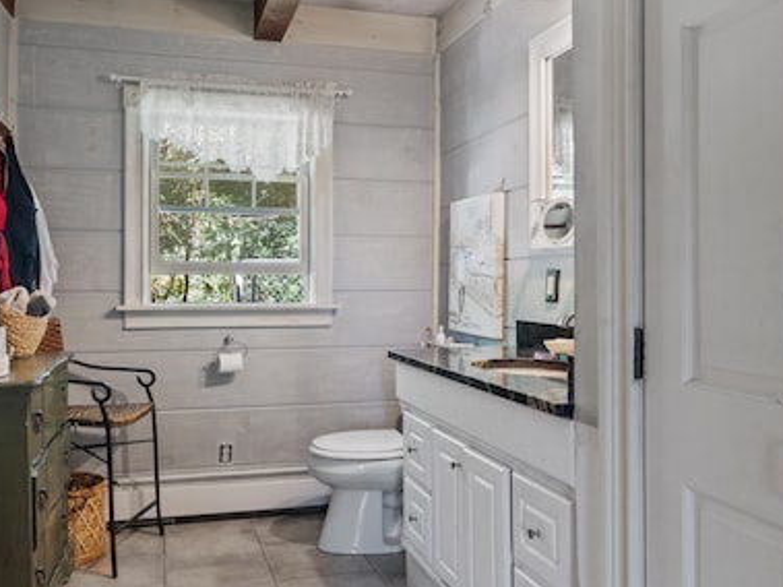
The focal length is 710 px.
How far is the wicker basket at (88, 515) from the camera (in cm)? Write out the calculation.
Edge pixels: (86, 471), (89, 568)
Real size ~ 39.7 cm
Apparent size = sqrt((89 - 86)**2 + (568 - 471)**2) = 97 px
Depth = focal length * real size / apparent size = 710 * 39.7 / 97 = 290.6 cm
